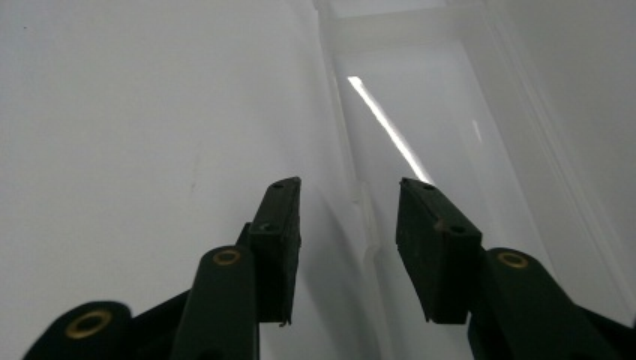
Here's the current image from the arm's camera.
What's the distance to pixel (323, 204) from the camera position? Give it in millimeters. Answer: 130
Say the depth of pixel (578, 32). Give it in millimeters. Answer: 162
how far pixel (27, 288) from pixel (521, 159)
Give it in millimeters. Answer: 198
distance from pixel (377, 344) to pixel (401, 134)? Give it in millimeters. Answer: 83
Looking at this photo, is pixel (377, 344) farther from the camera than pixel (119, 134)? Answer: Nope
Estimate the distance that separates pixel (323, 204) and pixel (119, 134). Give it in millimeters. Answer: 96
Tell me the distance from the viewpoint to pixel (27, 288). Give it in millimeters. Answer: 120
